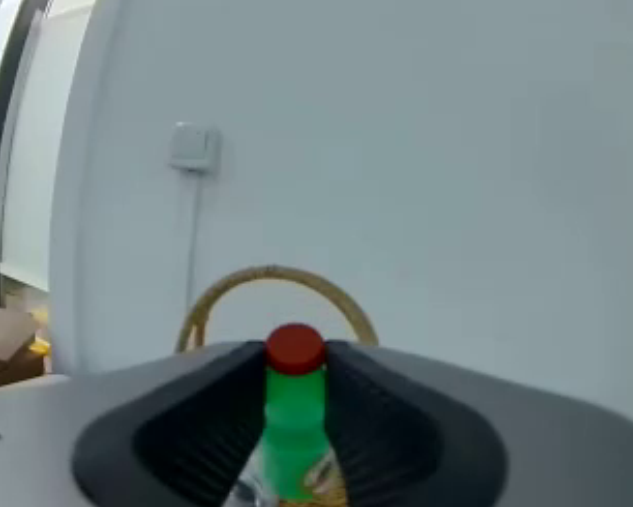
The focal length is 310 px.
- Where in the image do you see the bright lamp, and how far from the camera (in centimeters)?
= not visible
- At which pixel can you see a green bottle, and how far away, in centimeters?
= (x=290, y=435), 12.5 cm
